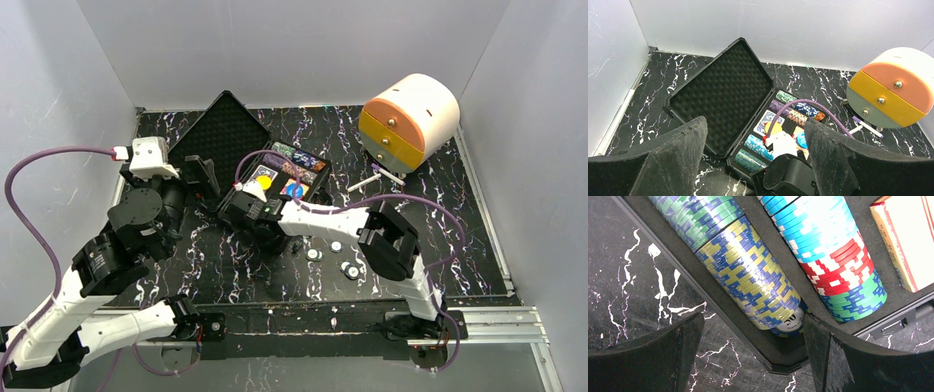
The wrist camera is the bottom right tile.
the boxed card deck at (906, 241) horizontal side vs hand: Right.
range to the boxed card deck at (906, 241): 104 millimetres.
